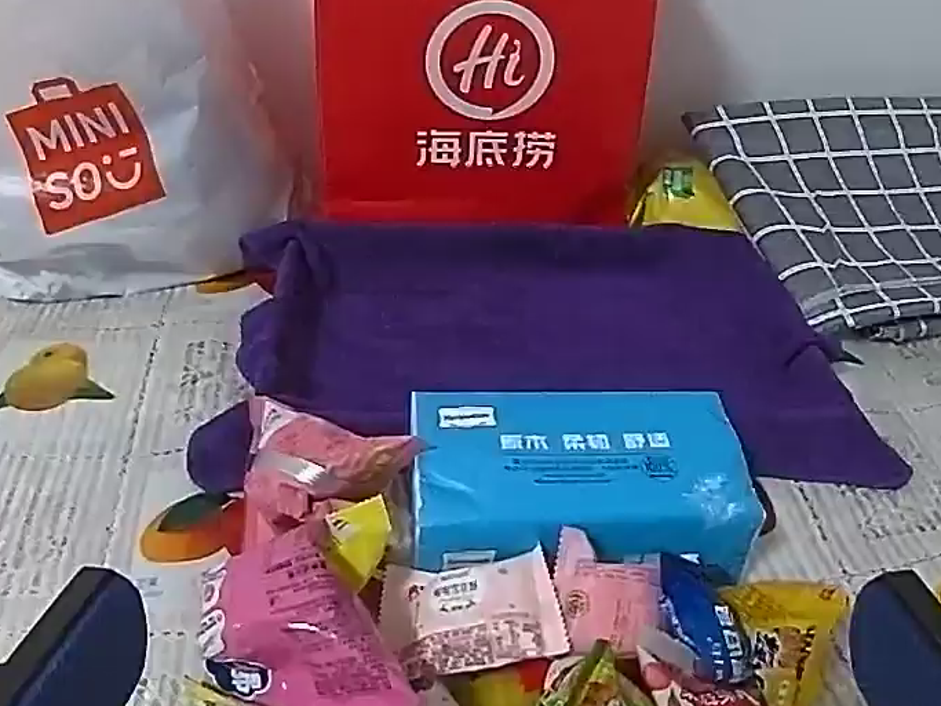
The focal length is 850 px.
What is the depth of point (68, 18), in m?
0.419
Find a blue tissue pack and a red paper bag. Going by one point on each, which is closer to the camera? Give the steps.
Blue tissue pack: pixel (633, 469), depth ~ 37.0 cm
Red paper bag: pixel (487, 14), depth ~ 51.7 cm
Comparison: 37.0 < 51.7
Closer to the camera: blue tissue pack
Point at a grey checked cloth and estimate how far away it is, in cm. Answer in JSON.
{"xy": [900, 219], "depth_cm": 64.6}
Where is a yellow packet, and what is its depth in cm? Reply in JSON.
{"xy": [792, 625], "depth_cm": 32.8}
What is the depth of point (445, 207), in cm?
59.8
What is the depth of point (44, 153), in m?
0.488
